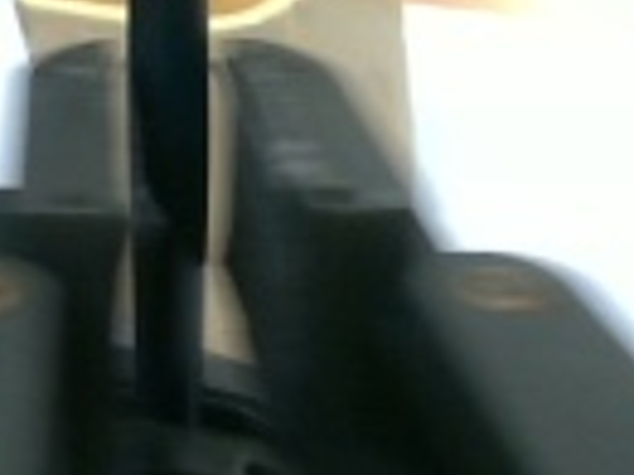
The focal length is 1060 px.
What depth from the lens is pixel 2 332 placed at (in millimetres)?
69

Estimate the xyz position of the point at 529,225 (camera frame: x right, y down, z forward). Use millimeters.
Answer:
(64, -5, 352)

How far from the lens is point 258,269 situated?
88 millimetres

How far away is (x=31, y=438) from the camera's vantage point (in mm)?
60

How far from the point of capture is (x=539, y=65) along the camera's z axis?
0.43 meters

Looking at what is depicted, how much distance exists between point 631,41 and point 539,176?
0.332 feet

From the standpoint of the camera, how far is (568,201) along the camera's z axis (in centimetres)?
35.9

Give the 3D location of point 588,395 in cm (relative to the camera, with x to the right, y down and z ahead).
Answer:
(1.6, 1.0, 7.1)

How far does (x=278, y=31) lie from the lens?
238 millimetres

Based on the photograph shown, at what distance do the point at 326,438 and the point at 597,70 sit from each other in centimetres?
36.3

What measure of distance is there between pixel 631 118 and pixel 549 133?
1.11 inches

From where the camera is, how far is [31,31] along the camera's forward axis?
26.0cm

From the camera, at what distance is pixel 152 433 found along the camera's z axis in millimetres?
96

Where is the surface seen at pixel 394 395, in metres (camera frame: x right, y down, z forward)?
(0.005, 0.012, 0.083)

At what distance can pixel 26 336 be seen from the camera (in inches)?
2.73

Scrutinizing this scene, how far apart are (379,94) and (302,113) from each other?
19.1cm
